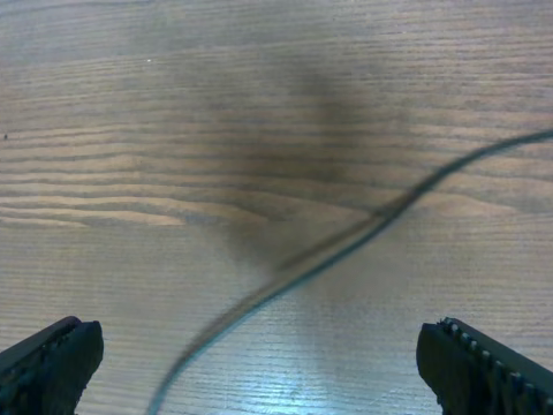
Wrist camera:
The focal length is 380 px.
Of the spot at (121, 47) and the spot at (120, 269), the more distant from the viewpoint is the spot at (121, 47).
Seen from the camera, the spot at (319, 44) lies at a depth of 0.284 m.
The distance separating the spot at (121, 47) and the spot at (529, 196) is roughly 0.321 m.
